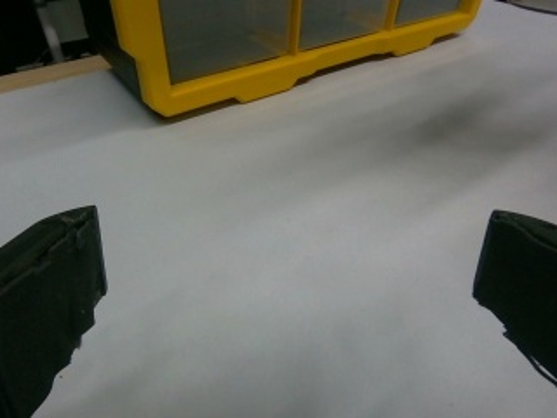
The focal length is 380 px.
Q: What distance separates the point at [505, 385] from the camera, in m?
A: 0.150
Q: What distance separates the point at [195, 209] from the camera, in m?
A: 0.213
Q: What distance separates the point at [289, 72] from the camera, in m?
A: 0.321
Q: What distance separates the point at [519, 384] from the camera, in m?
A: 0.151
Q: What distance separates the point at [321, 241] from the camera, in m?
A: 0.201
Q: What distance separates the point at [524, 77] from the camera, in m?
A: 0.373
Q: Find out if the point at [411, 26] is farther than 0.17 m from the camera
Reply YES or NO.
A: YES
